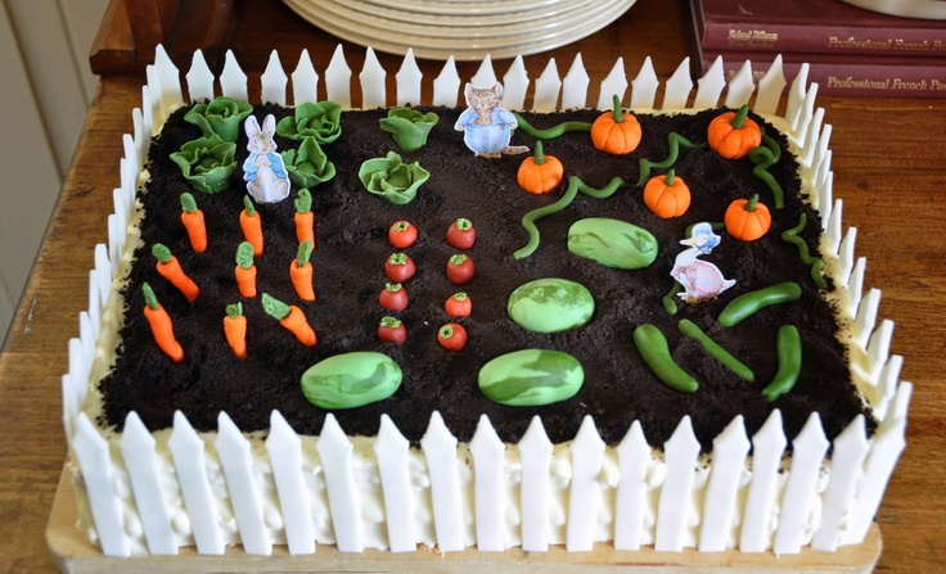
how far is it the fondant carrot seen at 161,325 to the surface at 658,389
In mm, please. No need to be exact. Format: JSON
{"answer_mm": 262}

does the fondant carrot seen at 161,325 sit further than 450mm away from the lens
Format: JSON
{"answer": true}

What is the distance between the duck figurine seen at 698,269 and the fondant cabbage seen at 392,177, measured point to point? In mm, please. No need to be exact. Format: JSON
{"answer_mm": 196}

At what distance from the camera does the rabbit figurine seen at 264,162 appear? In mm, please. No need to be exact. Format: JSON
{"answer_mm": 1044}

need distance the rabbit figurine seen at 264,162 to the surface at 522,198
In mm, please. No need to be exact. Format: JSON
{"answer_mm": 151}

